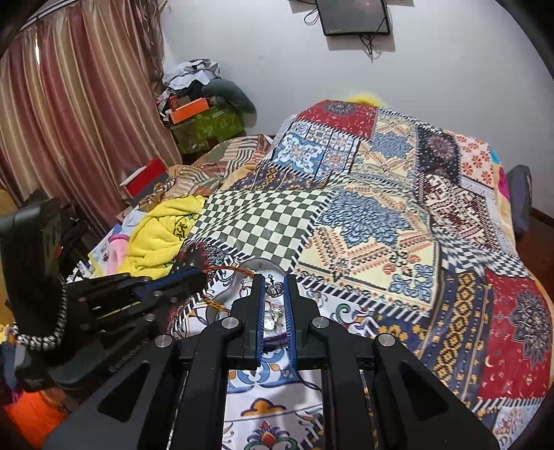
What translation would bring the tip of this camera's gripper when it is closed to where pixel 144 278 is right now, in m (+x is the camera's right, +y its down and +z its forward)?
(-0.106, 0.005, 0.024)

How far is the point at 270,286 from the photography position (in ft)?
0.749

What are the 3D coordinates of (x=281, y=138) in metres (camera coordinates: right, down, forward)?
(0.033, -0.264, 0.586)

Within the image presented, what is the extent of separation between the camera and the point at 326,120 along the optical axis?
0.579 meters

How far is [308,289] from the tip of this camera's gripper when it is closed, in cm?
12.6

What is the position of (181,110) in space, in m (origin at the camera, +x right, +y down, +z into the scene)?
(-0.628, -0.843, 1.262)

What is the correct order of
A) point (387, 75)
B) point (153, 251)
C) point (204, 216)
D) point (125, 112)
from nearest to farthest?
point (204, 216) → point (153, 251) → point (387, 75) → point (125, 112)

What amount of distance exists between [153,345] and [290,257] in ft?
0.723

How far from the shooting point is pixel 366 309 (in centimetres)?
19.4

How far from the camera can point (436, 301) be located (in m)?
0.163

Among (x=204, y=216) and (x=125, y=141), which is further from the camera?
(x=125, y=141)

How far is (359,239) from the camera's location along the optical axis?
241 mm

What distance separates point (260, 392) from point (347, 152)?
0.570m

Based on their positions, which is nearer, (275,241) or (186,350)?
(186,350)

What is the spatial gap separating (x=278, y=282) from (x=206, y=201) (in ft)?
0.909

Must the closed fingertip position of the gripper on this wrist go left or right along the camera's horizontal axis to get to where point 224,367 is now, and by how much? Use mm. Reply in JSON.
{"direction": "left", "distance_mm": 17}

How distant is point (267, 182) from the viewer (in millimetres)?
513

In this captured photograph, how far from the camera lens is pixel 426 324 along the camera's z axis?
159mm

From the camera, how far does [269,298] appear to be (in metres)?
0.217

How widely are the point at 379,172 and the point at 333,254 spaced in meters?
0.339

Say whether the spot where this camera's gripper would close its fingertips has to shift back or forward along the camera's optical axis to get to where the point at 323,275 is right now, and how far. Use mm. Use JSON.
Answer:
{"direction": "forward", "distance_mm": 109}

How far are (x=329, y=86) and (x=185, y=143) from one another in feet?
3.904

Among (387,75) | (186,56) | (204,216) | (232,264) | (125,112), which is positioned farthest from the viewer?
(186,56)

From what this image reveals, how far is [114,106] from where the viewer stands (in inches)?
45.93

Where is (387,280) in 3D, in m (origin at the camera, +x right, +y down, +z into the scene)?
(0.126, 0.056, 0.200)

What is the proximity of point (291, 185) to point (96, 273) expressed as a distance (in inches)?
32.88

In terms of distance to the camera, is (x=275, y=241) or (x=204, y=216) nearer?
(x=275, y=241)
